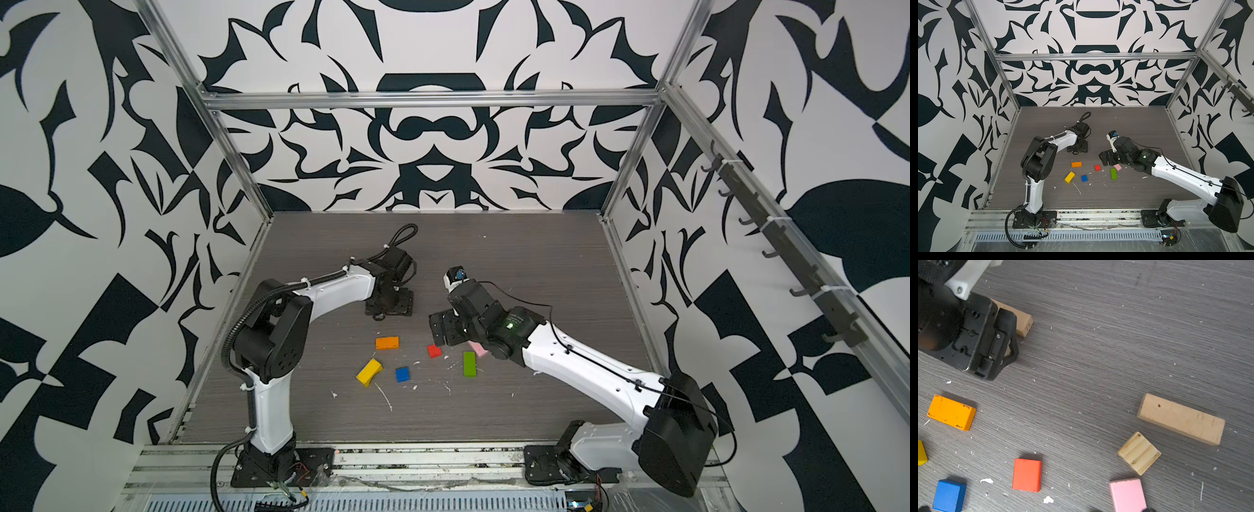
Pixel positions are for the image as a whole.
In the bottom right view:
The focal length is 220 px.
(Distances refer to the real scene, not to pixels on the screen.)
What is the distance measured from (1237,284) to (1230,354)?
3.31 inches

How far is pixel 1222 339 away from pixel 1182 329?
0.041 meters

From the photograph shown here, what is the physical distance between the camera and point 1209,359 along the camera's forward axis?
11.11 inches

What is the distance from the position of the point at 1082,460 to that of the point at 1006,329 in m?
0.153

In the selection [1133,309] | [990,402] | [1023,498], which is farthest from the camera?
[1133,309]

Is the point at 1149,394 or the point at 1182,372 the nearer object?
the point at 1149,394

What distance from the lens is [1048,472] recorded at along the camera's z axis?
0.802ft

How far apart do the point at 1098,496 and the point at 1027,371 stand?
15.7 centimetres

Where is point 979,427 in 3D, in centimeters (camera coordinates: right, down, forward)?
(-13.3, 4.9, 25.6)

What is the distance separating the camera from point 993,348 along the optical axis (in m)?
0.196

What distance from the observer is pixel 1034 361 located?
0.915 ft

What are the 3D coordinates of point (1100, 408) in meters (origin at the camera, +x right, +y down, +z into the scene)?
(0.014, 0.024, 0.265)

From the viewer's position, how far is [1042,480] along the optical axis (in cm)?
24.2

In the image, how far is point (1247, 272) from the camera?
31.1 centimetres

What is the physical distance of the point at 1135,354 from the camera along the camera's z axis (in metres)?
0.283

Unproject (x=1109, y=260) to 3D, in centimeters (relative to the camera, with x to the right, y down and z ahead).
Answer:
(2.8, -15.9, 31.8)

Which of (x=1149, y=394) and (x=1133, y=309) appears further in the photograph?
(x=1133, y=309)

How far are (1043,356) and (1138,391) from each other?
0.120m

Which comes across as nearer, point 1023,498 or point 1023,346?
point 1023,498

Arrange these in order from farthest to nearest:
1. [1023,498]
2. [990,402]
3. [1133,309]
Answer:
[1133,309], [990,402], [1023,498]

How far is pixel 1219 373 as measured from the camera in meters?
0.278

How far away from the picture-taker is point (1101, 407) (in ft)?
0.870
